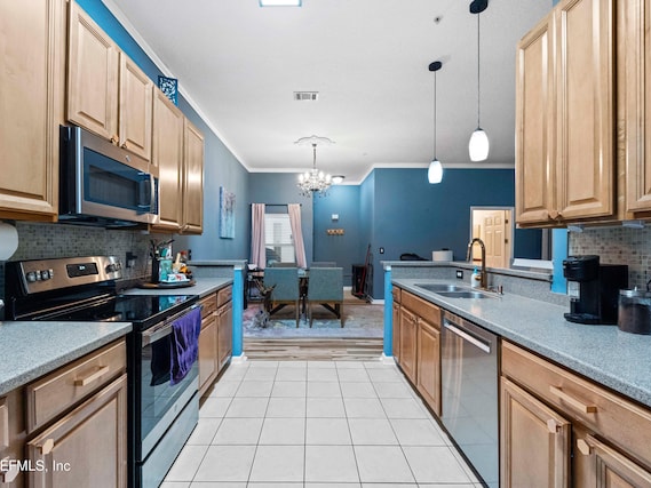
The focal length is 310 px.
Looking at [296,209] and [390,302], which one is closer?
[390,302]

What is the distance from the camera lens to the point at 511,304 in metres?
1.92

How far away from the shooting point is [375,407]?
2.39 meters

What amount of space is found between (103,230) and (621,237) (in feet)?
9.70

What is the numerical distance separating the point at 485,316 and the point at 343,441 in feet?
3.83

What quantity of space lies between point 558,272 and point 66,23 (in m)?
2.71

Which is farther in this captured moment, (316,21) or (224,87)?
(224,87)

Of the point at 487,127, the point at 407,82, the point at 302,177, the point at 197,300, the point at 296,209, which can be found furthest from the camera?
the point at 296,209

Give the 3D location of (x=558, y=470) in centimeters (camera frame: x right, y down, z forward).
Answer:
(76, 74, 106)

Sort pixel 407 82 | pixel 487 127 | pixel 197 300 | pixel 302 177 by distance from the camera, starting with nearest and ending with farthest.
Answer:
pixel 197 300 < pixel 407 82 < pixel 487 127 < pixel 302 177

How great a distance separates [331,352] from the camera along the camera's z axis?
3569mm

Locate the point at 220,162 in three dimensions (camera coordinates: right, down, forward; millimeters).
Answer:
(-1614, -1239, 4667)

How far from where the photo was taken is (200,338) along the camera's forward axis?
2.19m

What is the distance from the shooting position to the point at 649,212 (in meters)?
1.14

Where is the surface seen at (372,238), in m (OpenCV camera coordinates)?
(0.96, -0.12, 6.61)

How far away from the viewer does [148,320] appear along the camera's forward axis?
53.3 inches

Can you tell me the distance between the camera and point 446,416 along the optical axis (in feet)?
6.54

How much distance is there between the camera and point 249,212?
22.9 feet

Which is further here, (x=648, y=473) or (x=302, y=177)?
(x=302, y=177)

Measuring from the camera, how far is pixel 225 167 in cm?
501

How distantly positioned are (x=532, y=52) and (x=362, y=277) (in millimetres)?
5748

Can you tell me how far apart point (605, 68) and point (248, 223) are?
6.36 meters

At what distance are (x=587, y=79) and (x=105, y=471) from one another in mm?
2391
